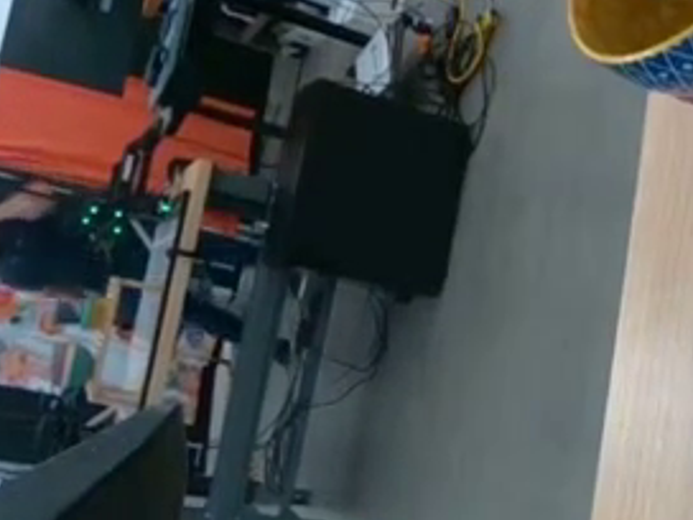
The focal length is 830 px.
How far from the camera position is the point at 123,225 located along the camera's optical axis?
3.037 meters

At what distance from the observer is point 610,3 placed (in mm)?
281

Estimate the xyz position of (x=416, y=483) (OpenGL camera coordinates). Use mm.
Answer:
(229, -725, -2646)

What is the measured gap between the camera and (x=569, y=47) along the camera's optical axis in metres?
2.421

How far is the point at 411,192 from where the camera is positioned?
8.981 ft

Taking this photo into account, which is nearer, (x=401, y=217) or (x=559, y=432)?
(x=559, y=432)

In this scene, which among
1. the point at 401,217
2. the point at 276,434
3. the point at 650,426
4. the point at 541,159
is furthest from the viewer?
the point at 276,434

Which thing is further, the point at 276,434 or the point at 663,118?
the point at 276,434

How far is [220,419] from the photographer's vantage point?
2873mm

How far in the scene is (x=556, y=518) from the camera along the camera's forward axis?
1.953 metres

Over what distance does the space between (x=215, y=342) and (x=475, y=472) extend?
110.2cm

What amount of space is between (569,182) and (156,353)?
4.303 ft

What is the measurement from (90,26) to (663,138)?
2.910 meters

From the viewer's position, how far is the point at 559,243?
2.229 m

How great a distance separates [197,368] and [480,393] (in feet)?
3.521

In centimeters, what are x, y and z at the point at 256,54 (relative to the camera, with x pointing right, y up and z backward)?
(-37.3, 85.1, -349.7)

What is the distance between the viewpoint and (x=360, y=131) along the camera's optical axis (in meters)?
2.665

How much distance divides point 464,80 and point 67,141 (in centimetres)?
156.1

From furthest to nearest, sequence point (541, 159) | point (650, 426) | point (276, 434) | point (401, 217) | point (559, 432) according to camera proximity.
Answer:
point (276, 434)
point (401, 217)
point (541, 159)
point (559, 432)
point (650, 426)

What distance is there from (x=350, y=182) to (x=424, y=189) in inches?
10.28

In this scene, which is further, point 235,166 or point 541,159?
point 235,166

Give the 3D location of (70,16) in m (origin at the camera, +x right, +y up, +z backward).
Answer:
(-0.964, 0.848, -2.953)

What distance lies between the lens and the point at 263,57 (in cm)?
351.0
